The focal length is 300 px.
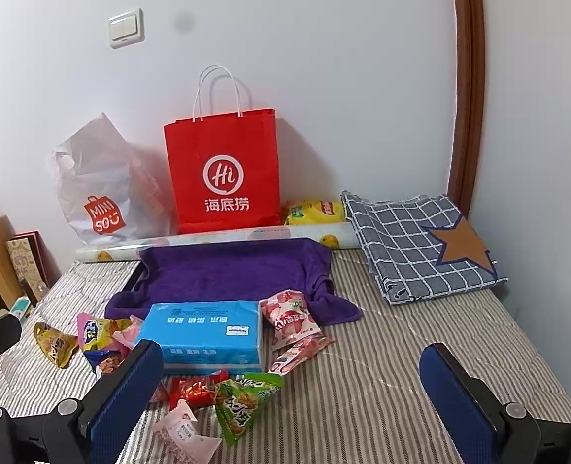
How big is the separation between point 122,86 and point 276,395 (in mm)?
703

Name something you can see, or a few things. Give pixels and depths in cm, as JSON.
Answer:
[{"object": "green packet", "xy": [244, 402], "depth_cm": 26.1}, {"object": "checked cloth", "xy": [414, 246], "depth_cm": 54.4}, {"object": "plastic bag", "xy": [104, 190], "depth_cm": 54.6}, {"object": "red paper bag", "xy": [222, 170], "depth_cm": 59.2}, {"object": "purple towel", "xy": [232, 273], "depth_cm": 54.0}]

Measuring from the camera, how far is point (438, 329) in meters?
0.38

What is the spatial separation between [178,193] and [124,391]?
0.58 m

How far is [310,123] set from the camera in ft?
2.14

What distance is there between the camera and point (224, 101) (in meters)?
0.62

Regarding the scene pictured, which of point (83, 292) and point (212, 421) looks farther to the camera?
point (83, 292)

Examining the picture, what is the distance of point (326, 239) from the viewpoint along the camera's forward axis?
0.59 m

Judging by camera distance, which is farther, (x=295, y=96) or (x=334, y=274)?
(x=295, y=96)

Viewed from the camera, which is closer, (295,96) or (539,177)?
(539,177)

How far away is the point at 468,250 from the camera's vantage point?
1.691ft

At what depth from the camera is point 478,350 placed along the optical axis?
33.7cm

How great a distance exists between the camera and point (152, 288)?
1.653ft

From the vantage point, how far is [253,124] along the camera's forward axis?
1.792ft

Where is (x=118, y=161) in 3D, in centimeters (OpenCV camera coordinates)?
(-34.1, -14.9, 54.8)

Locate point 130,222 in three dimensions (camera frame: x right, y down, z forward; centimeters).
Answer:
(-33.1, -2.6, 59.3)

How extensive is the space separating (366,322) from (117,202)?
21.00 inches

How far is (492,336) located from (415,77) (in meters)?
0.57
